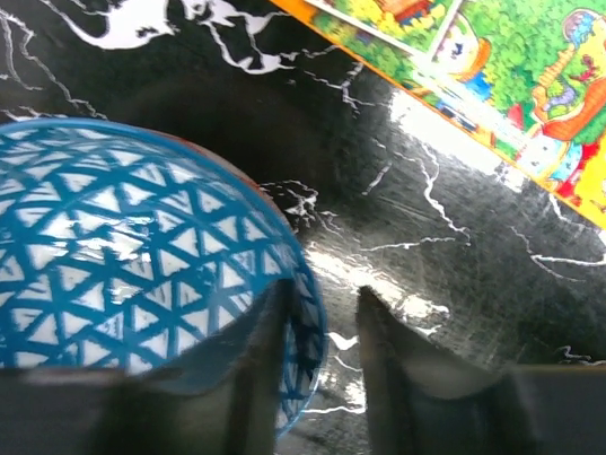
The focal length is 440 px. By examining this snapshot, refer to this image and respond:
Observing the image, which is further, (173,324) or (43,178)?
(173,324)

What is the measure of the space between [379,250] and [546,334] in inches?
3.34

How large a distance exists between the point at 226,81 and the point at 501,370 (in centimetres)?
16.7

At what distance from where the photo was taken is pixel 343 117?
152 millimetres

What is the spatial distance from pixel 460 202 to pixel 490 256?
2.7cm

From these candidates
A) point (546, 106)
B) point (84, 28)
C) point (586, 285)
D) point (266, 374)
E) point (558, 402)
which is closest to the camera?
point (558, 402)

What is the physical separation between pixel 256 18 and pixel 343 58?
3.0cm

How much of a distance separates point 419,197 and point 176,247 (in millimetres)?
92

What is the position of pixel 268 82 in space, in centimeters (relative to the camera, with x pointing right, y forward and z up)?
(-1.2, 14.9, 4.8)

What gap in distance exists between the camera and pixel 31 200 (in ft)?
0.482

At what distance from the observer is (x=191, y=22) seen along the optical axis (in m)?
0.144

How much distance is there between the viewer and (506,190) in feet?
0.521

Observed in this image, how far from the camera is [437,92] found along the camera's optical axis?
0.125 m

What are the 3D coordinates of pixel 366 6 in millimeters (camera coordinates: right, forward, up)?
(17, 117, 59)

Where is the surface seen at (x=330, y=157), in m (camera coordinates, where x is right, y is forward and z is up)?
(0.010, 0.158, 0.025)

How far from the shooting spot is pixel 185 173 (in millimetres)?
149

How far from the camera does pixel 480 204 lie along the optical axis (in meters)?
0.162

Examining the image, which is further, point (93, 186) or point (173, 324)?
point (173, 324)

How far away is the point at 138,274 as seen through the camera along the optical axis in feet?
0.565

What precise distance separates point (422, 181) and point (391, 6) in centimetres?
6.3

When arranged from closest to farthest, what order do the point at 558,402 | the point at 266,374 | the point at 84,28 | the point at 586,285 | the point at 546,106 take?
1. the point at 558,402
2. the point at 266,374
3. the point at 546,106
4. the point at 84,28
5. the point at 586,285

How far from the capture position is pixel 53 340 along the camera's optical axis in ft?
0.544

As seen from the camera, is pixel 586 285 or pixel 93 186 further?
pixel 586 285
